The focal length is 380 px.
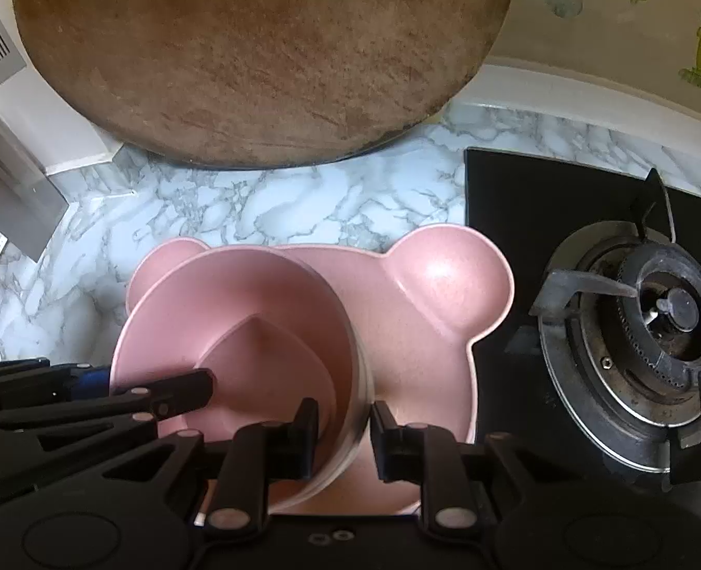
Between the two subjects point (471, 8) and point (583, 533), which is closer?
point (583, 533)

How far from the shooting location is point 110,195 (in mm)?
399

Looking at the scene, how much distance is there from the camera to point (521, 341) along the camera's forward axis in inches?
9.66

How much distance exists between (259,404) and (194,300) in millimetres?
55

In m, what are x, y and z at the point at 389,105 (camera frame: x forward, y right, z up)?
(0.294, 0.033, 0.149)

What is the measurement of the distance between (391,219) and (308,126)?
11.1 cm

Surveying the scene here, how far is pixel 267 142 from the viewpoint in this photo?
33.6 centimetres

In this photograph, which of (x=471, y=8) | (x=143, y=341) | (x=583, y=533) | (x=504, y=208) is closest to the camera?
(x=583, y=533)

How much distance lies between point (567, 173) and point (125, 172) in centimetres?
46.5

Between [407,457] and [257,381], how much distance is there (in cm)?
9.2

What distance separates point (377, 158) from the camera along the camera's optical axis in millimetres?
358

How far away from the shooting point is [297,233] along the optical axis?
1.062 ft

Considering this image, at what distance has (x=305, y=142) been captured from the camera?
0.335m

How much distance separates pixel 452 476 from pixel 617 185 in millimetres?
368

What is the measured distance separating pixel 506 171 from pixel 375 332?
0.689ft

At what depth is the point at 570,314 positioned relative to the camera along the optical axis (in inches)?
9.23

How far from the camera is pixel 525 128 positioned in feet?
1.191

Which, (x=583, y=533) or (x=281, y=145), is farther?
(x=281, y=145)

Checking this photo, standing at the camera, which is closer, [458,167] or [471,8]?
[471,8]

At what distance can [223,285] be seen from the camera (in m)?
0.161

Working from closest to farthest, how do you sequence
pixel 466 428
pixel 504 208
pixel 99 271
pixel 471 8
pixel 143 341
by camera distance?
pixel 143 341 → pixel 466 428 → pixel 471 8 → pixel 504 208 → pixel 99 271

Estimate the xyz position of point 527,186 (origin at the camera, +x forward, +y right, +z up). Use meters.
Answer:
(0.315, 0.159, 0.092)

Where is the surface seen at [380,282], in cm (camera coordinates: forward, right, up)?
(22.8, 1.8, 0.1)
